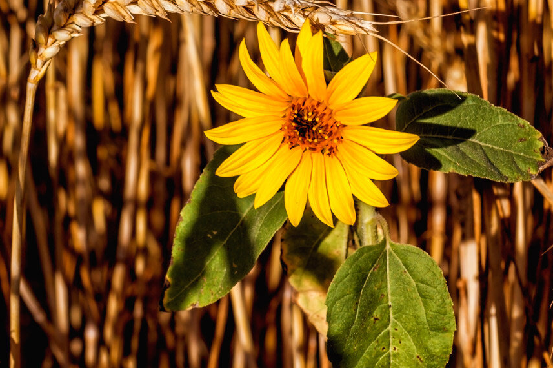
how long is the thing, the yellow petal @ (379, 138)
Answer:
2.0 centimetres
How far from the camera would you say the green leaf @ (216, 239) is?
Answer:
22.7 centimetres
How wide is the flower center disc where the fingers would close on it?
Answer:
1.7 centimetres
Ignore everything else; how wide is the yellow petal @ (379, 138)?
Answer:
0.7 centimetres
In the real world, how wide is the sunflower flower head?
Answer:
5.9 centimetres
